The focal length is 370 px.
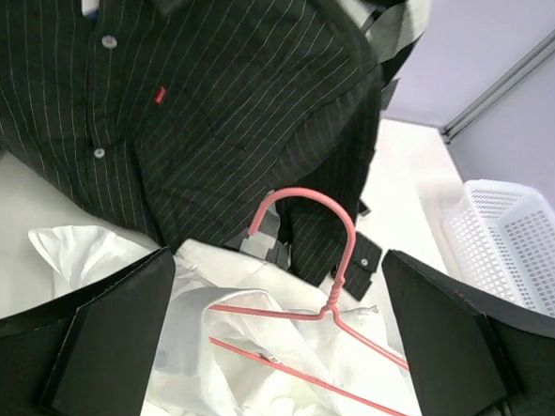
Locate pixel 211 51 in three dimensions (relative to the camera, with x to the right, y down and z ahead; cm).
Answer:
(-5.5, -13.1, 30.8)

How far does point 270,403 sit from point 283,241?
22.7 cm

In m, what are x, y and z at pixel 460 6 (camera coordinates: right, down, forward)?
(0.327, -0.360, 0.645)

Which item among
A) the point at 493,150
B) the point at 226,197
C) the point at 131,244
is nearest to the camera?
the point at 131,244

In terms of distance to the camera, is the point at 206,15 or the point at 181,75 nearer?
the point at 206,15

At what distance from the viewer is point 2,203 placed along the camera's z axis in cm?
44.2

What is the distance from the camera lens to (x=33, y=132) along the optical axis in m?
0.363

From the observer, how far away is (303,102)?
1.108 ft

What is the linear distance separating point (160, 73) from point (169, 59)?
2.3 cm

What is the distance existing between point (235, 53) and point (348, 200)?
0.228m

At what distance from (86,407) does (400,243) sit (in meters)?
0.647

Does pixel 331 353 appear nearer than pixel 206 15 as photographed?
No

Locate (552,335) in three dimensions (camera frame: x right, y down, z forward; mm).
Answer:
(48, 22, 62)

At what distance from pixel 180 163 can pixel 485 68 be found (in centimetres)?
73.6

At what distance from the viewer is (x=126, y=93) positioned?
1.204ft

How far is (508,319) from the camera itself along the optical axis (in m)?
0.076

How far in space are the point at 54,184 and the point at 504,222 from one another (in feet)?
2.810

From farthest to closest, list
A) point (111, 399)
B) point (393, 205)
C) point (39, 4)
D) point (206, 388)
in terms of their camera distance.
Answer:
point (393, 205) → point (39, 4) → point (206, 388) → point (111, 399)

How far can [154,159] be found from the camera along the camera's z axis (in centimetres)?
41.9

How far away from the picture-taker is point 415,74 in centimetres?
77.6

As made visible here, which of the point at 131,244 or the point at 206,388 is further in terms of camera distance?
the point at 131,244

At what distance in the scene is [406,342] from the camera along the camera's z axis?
4.98 inches

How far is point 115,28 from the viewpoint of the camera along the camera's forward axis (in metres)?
0.277
